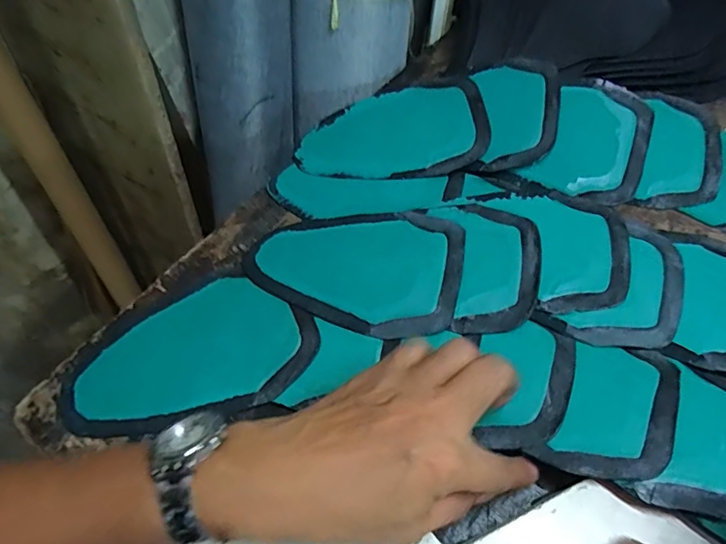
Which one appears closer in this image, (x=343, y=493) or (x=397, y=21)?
(x=343, y=493)

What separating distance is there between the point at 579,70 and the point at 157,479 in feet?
1.43

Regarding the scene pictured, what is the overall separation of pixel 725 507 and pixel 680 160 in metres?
0.27

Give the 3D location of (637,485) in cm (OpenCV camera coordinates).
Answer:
(14.0, 10.9, 26.1)

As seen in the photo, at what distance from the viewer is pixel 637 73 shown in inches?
17.55

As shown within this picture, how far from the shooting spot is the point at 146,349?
35.7cm

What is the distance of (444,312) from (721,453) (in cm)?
16.8

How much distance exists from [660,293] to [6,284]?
0.93 meters

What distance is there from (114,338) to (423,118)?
305mm

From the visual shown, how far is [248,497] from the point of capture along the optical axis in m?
0.22

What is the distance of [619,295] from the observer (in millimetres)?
340

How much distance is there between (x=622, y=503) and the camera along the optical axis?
0.27m

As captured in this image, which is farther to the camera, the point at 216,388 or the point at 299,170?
the point at 299,170

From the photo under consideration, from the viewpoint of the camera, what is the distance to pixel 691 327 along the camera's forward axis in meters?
0.33

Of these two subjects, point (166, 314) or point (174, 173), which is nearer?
point (166, 314)

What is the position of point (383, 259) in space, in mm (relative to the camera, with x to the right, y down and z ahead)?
(15, -9, 377)

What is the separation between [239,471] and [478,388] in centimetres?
11.6

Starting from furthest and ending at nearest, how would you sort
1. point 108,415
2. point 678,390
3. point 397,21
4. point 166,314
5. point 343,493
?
point 397,21, point 166,314, point 108,415, point 678,390, point 343,493

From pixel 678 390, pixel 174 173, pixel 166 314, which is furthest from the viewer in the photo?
pixel 174 173

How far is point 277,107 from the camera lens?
0.53 metres

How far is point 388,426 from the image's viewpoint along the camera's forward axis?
0.769 ft

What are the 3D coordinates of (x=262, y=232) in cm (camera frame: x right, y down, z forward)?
(-8.2, -3.2, 41.6)

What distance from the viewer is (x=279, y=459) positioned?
22.7 centimetres
